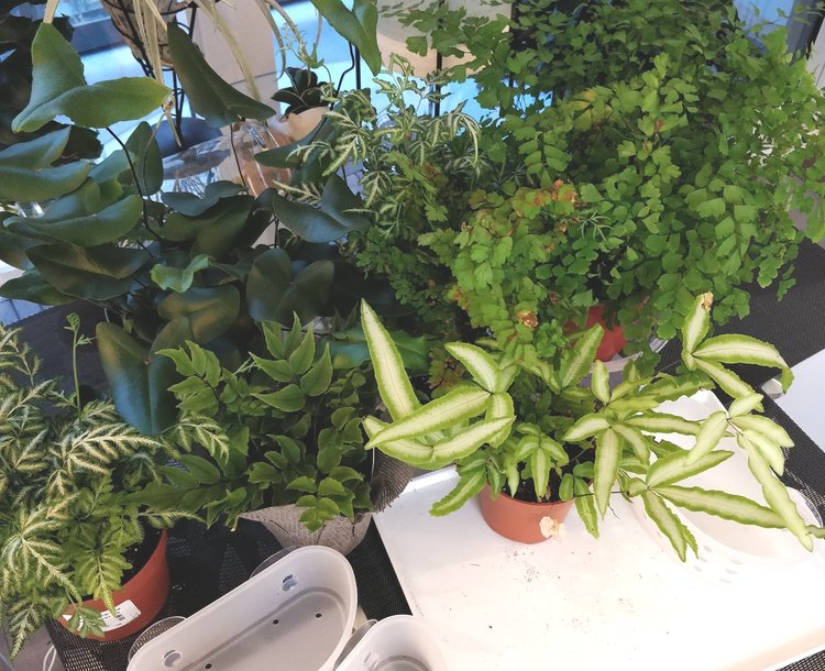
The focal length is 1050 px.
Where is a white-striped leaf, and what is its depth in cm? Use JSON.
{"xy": [722, 505], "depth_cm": 88.0}
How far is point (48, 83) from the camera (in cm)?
82.1
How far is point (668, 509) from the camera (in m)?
0.901
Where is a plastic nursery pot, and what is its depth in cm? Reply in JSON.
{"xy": [134, 598], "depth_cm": 101.5}
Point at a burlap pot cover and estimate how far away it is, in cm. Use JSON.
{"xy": [340, 525], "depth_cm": 102.7}
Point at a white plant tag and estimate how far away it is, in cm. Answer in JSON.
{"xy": [119, 616], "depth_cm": 101.0}
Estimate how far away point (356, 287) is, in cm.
108.1
